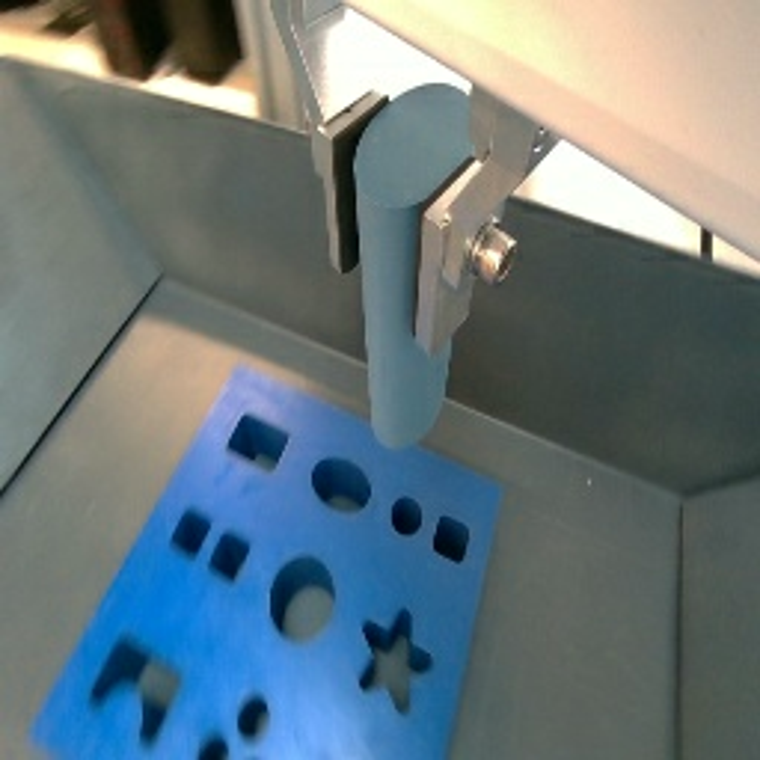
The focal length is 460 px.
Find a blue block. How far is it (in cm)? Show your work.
Location: (259, 607)
Edges: (131, 552), (456, 704)
Apparent span = √((456 - 131)² + (704 - 552)²) = 359 px
True span ≈ 22.6 cm
Depth = focal length · true span / apparent span = 460 · 22.6 / 359 = 29.0 cm
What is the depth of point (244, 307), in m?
0.479
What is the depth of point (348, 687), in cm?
27.7
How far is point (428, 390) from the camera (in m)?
0.174
